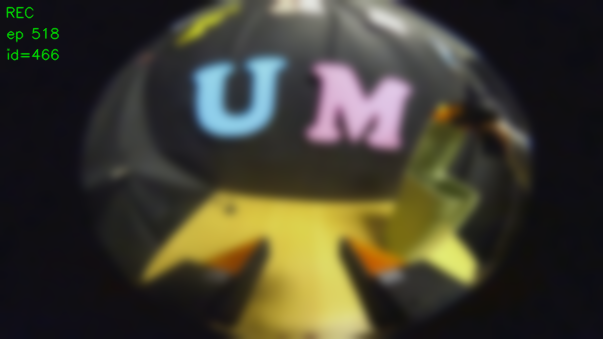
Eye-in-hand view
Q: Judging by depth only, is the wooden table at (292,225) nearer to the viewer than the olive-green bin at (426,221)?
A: no
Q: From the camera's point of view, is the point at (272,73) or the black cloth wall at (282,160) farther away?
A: the black cloth wall at (282,160)
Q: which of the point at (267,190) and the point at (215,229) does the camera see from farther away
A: the point at (267,190)
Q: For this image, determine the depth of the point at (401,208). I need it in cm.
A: 34.7 cm
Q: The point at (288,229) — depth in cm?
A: 47.4 cm
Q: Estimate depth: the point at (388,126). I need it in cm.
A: 44.3 cm
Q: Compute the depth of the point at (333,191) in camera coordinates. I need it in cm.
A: 59.4 cm
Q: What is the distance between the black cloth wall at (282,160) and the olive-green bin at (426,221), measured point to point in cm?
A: 48.1 cm
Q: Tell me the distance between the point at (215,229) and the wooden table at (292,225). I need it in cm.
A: 27.0 cm
